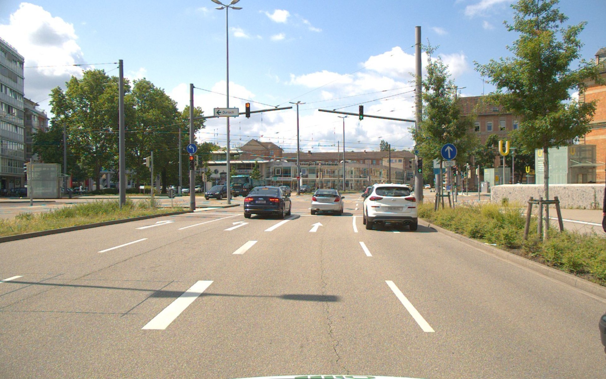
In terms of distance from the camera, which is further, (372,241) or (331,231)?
(331,231)

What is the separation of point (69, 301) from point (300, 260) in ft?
16.6

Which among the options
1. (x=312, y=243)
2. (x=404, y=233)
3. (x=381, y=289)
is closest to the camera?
(x=381, y=289)

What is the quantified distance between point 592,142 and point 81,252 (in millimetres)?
47885

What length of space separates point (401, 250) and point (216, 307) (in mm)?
6956

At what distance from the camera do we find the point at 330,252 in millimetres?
11990

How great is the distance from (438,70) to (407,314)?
18118 mm

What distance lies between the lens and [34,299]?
22.1 ft

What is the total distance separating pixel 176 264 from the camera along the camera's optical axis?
9950 millimetres

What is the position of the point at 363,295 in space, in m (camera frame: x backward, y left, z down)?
(-7.37, -0.80, 1.50)

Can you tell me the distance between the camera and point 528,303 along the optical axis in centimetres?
702

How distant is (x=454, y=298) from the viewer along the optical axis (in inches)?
284

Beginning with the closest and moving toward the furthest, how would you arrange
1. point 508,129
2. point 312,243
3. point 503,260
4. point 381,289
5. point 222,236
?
point 381,289
point 503,260
point 508,129
point 312,243
point 222,236

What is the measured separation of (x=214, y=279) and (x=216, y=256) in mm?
2678

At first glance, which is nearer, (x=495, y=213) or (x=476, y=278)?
(x=476, y=278)

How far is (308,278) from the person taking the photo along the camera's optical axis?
8.65m

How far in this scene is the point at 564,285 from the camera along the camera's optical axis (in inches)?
328

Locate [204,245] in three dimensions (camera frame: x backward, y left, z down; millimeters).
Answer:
(-12938, 2633, 1435)

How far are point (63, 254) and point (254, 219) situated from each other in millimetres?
12964

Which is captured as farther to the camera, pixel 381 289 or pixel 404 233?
pixel 404 233

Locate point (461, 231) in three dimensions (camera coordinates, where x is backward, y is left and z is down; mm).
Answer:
(-16450, -4972, 1367)

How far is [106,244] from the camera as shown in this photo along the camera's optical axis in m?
12.7

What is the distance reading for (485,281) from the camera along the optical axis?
862 cm
